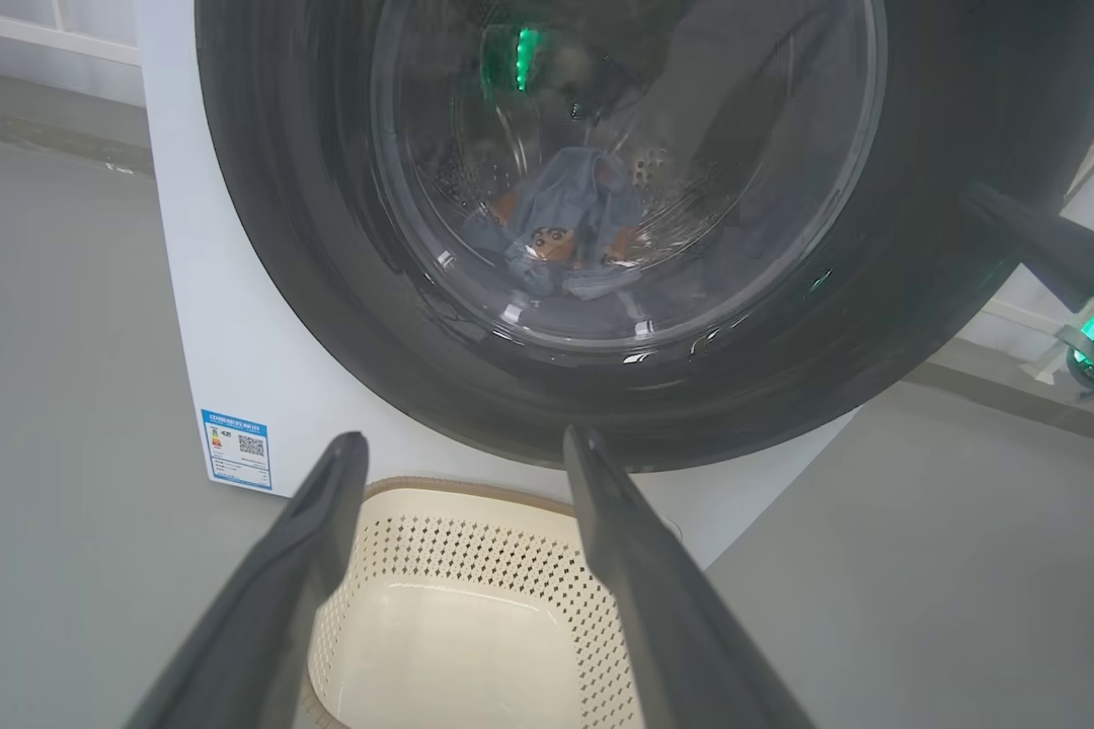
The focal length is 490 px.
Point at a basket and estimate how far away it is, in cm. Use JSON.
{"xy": [461, 546], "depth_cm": 48.8}
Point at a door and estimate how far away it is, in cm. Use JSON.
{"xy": [289, 252], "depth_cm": 31.1}
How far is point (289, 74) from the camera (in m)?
0.268
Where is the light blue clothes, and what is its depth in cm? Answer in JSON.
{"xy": [577, 218], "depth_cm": 39.2}
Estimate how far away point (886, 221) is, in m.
0.270
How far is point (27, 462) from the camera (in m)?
0.499
